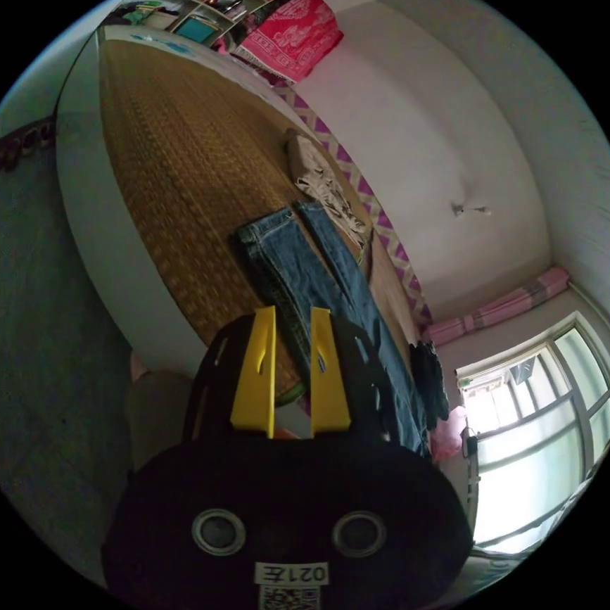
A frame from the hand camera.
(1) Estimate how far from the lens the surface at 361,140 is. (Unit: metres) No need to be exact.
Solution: 1.5
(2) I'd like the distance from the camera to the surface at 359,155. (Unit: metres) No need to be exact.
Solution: 1.6
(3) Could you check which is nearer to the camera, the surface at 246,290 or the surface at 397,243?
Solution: surface at 246,290
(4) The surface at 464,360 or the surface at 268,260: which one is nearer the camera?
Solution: surface at 268,260
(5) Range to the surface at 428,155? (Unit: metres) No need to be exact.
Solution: 1.4
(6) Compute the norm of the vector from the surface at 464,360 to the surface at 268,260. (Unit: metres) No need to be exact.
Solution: 2.3
